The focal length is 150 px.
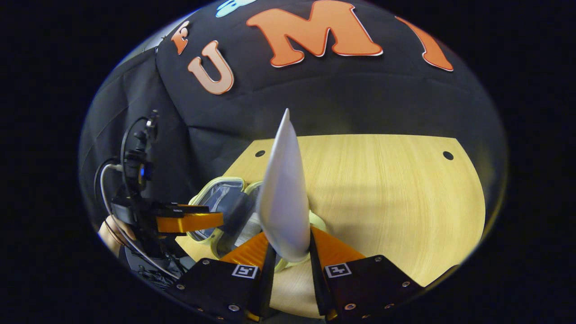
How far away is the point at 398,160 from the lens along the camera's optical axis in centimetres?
39.4

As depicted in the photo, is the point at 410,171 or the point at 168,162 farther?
the point at 168,162

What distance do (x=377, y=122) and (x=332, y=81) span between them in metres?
0.242

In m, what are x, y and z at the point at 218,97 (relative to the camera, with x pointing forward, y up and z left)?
(0.565, 0.373, 0.336)

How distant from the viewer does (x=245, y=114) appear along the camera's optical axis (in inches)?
24.61

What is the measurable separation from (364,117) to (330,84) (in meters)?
0.189

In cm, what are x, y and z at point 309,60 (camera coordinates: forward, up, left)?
(32.9, 37.3, -6.5)

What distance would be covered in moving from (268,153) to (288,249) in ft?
2.028

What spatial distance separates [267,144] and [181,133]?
0.662m

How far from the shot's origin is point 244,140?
0.810 m

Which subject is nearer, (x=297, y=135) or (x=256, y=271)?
(x=256, y=271)

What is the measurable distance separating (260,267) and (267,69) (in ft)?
1.854

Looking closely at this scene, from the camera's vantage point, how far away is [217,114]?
2.184 ft

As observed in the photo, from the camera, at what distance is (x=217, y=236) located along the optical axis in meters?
0.305

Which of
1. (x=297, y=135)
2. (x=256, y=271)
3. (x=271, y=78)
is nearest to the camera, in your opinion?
(x=256, y=271)

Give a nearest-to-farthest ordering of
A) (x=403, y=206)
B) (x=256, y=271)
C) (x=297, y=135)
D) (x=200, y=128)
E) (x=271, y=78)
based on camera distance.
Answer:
1. (x=256, y=271)
2. (x=403, y=206)
3. (x=271, y=78)
4. (x=297, y=135)
5. (x=200, y=128)

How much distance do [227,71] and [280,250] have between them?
2.127 ft

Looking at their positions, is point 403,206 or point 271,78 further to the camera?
point 271,78

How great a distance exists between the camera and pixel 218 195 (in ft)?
1.616

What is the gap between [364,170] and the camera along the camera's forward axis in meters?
0.423

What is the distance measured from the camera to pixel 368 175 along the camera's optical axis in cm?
40.6

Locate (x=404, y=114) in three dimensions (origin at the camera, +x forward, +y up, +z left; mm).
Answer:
(370, 217, -422)

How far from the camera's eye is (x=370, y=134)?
0.524m
